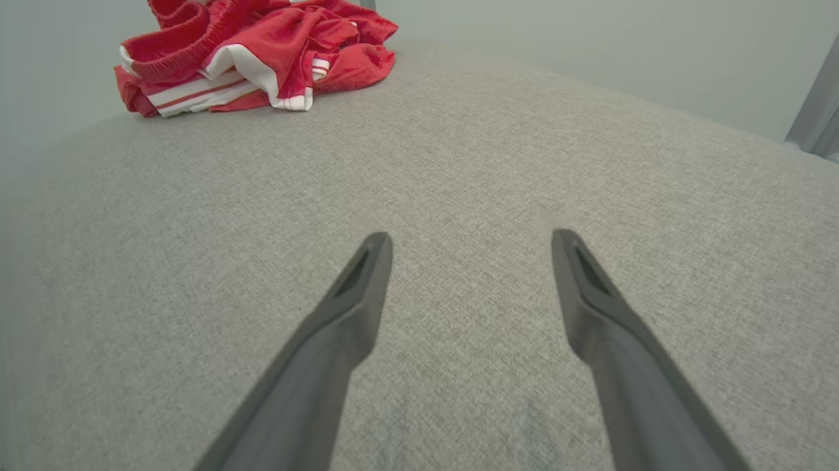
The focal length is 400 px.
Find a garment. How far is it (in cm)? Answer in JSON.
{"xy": [246, 48], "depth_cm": 30.9}
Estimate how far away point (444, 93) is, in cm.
36.2
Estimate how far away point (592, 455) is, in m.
0.133
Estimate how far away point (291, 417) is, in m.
0.061
